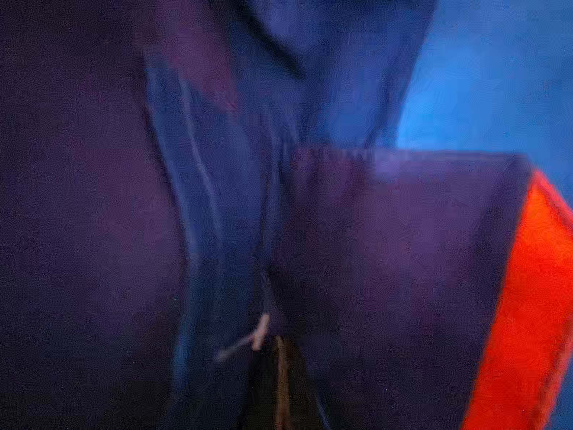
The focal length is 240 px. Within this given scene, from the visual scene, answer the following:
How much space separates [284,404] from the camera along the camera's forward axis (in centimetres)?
6.5

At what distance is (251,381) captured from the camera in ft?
0.27

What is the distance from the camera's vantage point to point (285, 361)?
0.260 ft

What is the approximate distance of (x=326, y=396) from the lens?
91 millimetres

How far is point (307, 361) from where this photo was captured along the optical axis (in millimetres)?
96

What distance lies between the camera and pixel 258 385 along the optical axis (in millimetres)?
69

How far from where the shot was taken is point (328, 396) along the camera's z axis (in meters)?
0.09
